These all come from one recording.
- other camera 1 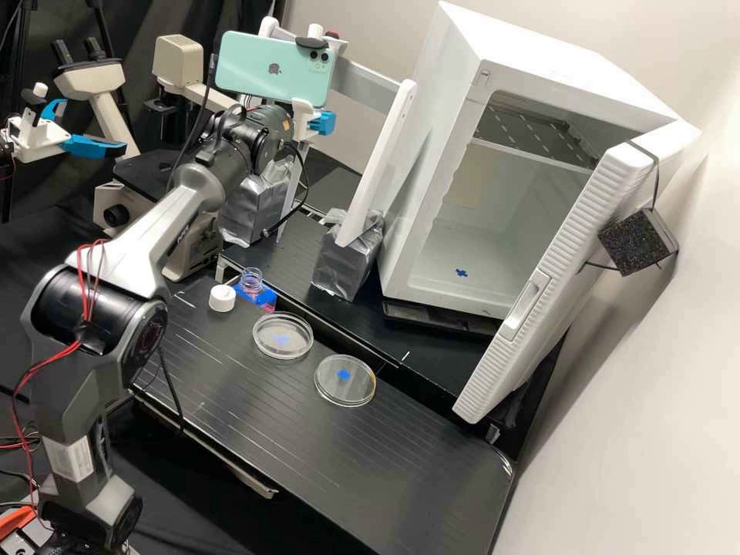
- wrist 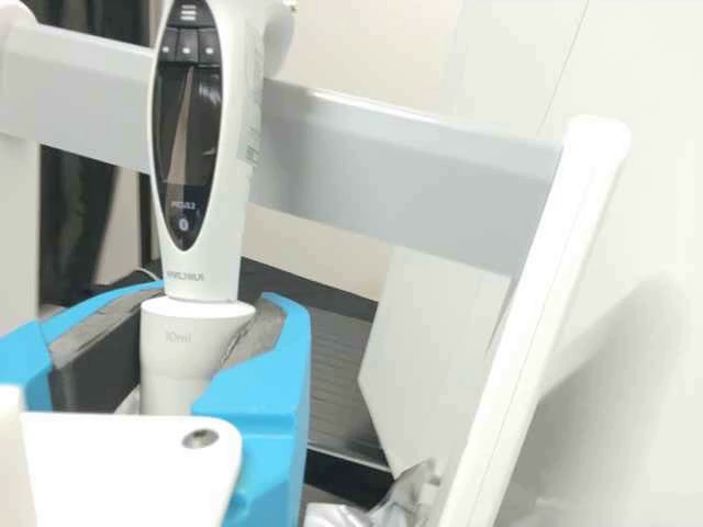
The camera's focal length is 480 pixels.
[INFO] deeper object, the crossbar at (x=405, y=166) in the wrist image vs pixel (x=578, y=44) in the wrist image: pixel (x=578, y=44) in the wrist image
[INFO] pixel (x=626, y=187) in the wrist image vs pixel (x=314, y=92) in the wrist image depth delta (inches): 1.8
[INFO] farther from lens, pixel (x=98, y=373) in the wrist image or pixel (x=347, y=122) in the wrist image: pixel (x=347, y=122) in the wrist image
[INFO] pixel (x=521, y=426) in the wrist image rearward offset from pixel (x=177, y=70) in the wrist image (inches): 3.4
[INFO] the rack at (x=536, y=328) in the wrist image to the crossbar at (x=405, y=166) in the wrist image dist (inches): 3.1
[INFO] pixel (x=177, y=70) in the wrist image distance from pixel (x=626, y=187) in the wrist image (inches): 8.4
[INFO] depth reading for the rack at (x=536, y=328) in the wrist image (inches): 7.1
